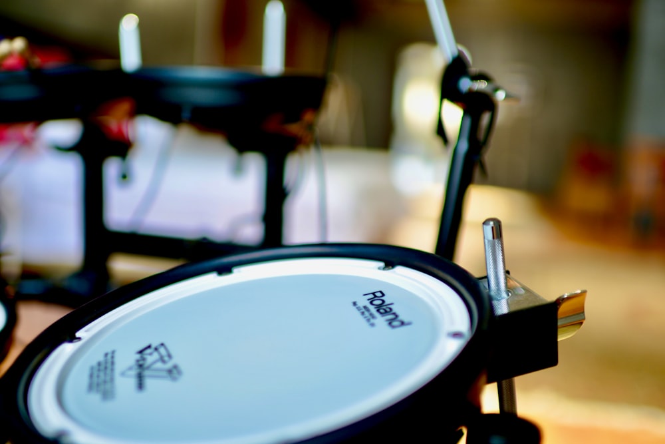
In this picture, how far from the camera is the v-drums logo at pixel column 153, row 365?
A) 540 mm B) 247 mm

A)

